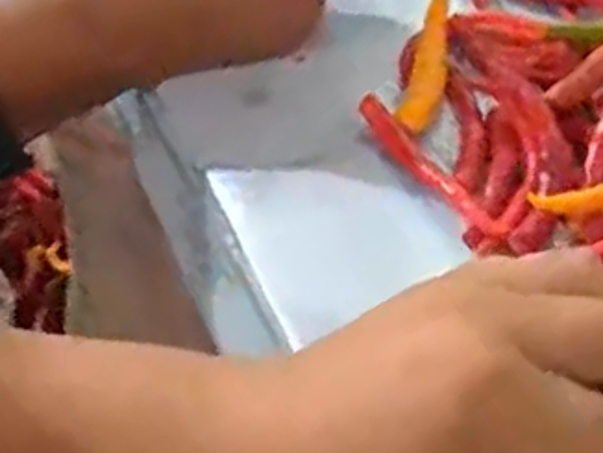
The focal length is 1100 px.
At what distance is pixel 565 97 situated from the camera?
38.1cm

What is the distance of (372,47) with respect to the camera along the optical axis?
1.406ft

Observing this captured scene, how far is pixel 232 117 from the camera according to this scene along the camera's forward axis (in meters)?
0.413

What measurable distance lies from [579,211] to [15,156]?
215 millimetres

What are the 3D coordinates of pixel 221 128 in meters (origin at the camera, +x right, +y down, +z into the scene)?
(-0.029, -0.036, 0.409)

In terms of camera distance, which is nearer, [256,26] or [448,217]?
[448,217]

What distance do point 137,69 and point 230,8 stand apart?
41mm

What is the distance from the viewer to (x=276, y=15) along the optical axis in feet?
1.365

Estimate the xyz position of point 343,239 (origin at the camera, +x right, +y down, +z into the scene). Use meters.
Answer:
(0.014, 0.004, 0.372)

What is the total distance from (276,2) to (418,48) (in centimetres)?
5.5

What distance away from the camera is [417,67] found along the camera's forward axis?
40.3 centimetres

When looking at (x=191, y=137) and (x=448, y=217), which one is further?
(x=191, y=137)

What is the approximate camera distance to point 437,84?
400 millimetres

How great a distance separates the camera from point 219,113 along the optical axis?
1.357ft

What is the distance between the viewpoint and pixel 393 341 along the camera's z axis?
0.855ft

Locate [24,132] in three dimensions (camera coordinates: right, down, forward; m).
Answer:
(-0.101, -0.034, 0.417)

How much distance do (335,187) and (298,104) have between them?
52mm

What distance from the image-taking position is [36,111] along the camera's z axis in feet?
1.356

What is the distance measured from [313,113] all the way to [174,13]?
62 millimetres

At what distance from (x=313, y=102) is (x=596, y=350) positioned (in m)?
0.190
